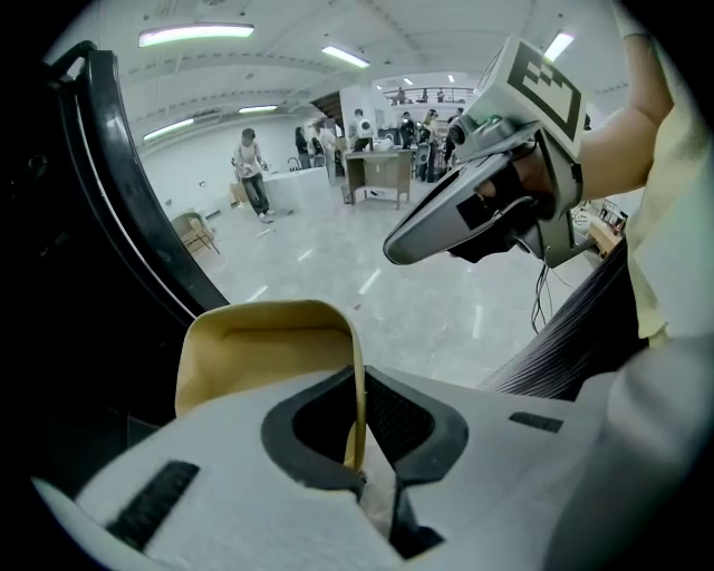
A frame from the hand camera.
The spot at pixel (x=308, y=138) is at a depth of 2845 millimetres.
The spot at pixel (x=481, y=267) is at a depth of 1162 millimetres.
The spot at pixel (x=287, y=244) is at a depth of 1724 millimetres.
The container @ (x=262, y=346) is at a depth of 142 millimetres.
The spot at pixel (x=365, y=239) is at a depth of 1601 millimetres.
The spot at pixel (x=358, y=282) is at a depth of 1177 millimetres.
